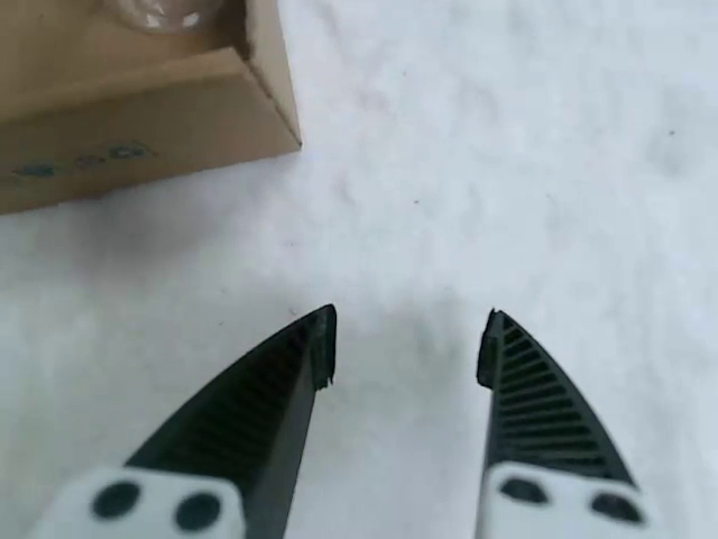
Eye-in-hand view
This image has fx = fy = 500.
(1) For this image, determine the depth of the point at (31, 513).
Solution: 0.168 m
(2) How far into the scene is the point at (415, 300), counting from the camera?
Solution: 0.172 m
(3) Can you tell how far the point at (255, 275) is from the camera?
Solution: 0.176 m
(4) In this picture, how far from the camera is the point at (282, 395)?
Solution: 0.106 m
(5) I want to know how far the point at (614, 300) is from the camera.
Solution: 0.168 m
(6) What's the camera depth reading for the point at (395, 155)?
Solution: 0.179 m
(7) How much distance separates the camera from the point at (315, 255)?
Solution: 0.176 m
